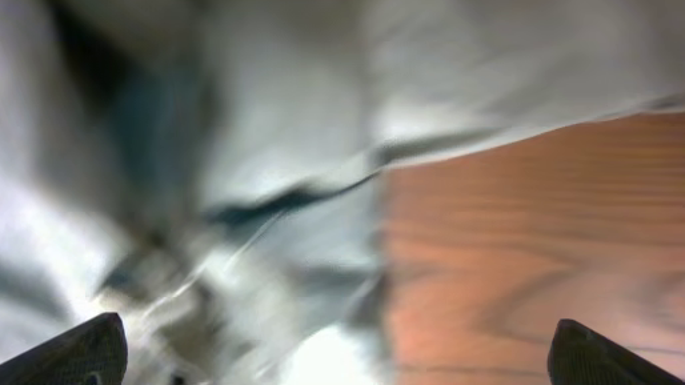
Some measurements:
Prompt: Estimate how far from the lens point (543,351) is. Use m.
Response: 0.257m

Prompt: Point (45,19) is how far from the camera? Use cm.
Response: 16.4cm

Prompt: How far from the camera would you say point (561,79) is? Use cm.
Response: 20.3cm

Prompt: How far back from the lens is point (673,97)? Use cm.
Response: 21.5cm

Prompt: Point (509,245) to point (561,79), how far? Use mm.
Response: 87mm

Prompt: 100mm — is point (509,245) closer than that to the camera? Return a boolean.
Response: False

